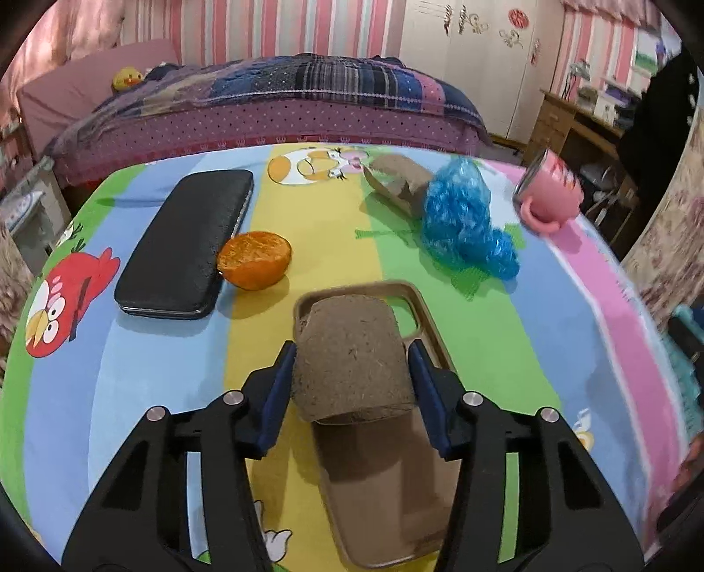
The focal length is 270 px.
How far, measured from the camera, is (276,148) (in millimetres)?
281

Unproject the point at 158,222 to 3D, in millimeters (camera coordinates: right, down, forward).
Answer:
(-154, -46, 173)

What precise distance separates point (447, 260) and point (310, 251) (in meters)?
0.10

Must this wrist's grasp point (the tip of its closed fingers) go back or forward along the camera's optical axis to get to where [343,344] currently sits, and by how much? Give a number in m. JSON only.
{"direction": "back", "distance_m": 0.026}

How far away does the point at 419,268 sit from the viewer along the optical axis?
18.7 cm

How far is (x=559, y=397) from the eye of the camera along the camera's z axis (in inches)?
4.89

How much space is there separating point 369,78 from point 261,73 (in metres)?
0.40

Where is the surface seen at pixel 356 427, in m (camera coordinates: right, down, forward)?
(0.002, 0.068, 0.113)

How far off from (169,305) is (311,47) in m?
2.87

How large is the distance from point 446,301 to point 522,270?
0.294 ft

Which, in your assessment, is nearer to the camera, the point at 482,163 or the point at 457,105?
the point at 482,163

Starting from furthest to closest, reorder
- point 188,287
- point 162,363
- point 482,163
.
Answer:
point 482,163 → point 188,287 → point 162,363

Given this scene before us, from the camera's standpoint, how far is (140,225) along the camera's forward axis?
0.634ft

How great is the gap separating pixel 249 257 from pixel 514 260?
0.19 m

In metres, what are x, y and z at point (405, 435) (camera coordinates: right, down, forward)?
(0.025, 0.073, 0.111)

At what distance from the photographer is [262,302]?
0.514 ft

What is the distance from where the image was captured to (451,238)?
0.584 ft

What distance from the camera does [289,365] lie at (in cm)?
10.3

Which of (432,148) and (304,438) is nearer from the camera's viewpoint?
(304,438)

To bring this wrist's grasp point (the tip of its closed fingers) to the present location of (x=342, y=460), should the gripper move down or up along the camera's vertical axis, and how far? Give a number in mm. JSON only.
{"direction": "down", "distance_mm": 45}

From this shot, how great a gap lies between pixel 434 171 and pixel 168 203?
0.27 m

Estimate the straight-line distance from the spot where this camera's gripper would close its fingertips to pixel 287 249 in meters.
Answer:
0.07

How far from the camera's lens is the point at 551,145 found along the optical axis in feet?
4.59

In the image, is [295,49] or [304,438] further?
[295,49]

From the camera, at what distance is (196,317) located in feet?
0.46

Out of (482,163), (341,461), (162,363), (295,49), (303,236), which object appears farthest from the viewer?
(295,49)

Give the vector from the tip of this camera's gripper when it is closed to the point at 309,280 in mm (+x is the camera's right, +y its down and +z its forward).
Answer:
(-27, -34, 41)
